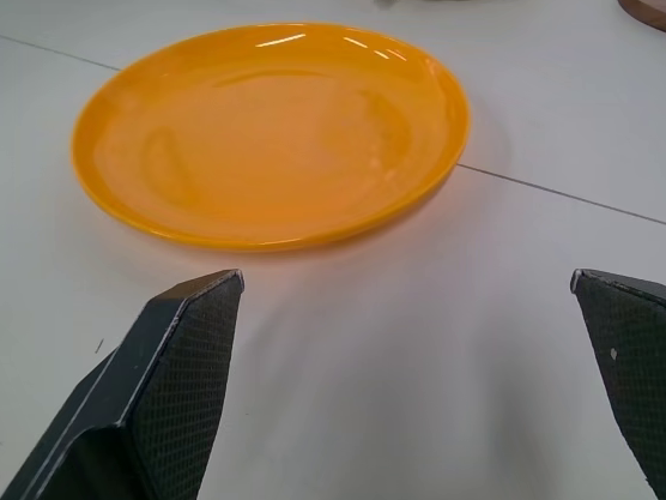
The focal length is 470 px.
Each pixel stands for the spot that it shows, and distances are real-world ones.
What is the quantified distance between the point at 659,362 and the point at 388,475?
8.9 cm

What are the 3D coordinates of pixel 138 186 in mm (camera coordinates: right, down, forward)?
(-94, -31, 228)

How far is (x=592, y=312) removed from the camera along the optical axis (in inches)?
3.79

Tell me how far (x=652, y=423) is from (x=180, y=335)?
3.02 inches

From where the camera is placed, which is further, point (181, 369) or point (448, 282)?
point (448, 282)

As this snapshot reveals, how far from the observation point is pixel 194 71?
0.985 feet

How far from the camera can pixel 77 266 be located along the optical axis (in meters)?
0.198

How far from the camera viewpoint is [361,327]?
17.6cm

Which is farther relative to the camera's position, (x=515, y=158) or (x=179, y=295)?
(x=515, y=158)

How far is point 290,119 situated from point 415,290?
136 millimetres

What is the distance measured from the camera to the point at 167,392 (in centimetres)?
6.6

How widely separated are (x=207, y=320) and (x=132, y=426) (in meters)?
0.026

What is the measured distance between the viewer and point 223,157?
24.7 cm

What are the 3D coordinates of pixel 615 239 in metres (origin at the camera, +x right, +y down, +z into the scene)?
(0.125, -0.005, 0.208)

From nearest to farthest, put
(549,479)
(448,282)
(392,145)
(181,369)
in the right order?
(181,369) < (549,479) < (448,282) < (392,145)

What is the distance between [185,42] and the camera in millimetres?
298

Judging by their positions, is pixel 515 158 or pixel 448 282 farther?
pixel 515 158

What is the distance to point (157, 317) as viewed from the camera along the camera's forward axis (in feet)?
0.241

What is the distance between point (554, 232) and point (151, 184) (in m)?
0.190

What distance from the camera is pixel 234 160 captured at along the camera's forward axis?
24.5 centimetres

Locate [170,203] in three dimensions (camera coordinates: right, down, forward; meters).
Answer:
(-0.075, -0.022, 0.220)

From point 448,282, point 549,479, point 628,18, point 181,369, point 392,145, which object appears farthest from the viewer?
point 628,18

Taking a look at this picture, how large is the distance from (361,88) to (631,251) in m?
0.170
